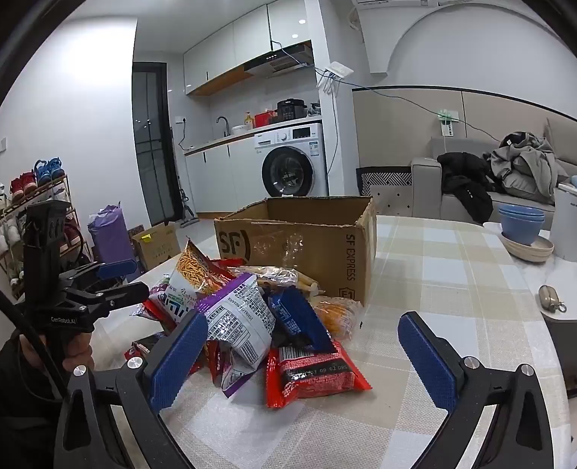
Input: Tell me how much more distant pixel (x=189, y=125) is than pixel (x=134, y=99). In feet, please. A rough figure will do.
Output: About 2 feet.
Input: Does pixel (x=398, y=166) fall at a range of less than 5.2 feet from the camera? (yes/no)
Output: No.
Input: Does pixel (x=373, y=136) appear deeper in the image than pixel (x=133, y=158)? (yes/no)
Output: Yes.
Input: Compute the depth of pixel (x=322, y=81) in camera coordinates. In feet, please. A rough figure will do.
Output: About 6 feet.
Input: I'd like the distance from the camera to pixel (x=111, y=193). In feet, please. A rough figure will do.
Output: About 5 feet.
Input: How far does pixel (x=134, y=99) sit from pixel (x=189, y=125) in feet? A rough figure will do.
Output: About 3 feet.
